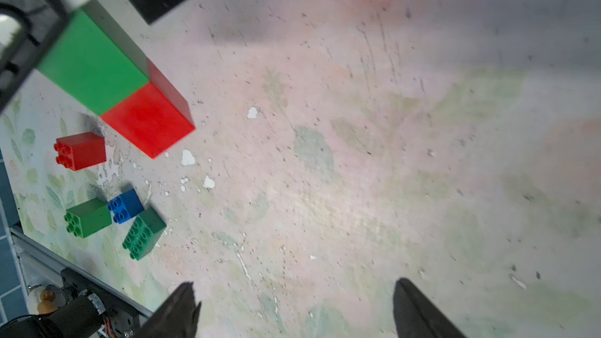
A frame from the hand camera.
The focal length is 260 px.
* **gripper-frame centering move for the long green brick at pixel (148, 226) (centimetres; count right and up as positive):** (-17.1, -14.0)
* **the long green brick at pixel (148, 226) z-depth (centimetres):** 31.8
